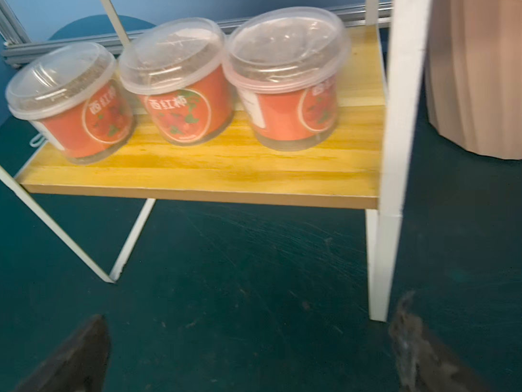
Q1. Where is the tomato-label cup located at x=64, y=91 relative to my fingertips, in my own frame (cm)? Format: JSON Positive means right and up and forward.
A1. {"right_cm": -13.1, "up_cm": 2.3, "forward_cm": 16.2}

Q2. I need the offset from my fingertips to the similar tub located at x=172, y=61 along my own left/right, up/down and forward/back axes. (in cm) Format: JSON Use signs: + is right and up and forward.
A2. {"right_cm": -5.1, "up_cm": 4.3, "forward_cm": 16.4}

